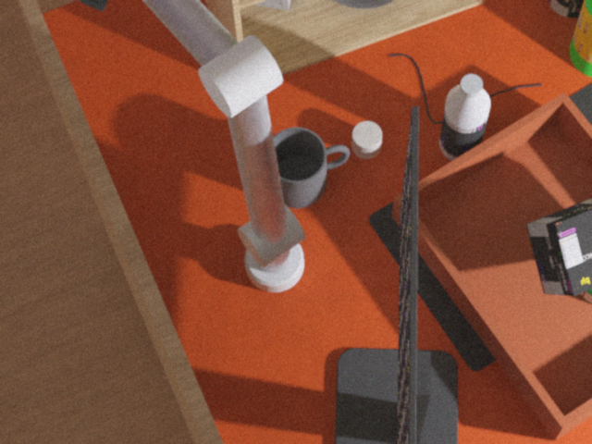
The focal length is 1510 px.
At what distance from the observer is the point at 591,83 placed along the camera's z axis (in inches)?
89.99

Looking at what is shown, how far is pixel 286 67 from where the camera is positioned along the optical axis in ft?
7.543

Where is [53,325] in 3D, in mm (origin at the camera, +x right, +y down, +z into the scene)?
(-507, 215, 3153)

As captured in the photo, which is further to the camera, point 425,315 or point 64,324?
point 64,324

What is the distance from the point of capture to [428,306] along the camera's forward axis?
2.163 m

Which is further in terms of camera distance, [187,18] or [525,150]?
[525,150]

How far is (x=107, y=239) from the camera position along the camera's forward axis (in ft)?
10.564

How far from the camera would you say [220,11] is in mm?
2211

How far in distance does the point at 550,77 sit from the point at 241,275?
0.562 meters

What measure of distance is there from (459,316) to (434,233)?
0.130m

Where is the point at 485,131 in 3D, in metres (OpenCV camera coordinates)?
(0.283, -0.135, 2.263)

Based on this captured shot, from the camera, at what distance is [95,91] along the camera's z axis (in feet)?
7.551

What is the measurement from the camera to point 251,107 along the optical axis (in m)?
1.702

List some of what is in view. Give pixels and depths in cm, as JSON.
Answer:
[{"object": "bottle", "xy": [464, 117], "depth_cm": 210.9}, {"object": "cylinder", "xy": [366, 140], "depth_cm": 221.7}]

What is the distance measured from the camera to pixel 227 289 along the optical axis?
7.155 feet

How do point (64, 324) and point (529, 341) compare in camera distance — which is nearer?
point (529, 341)

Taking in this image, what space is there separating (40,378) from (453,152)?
1.249 m

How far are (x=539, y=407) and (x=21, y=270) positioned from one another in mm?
1465
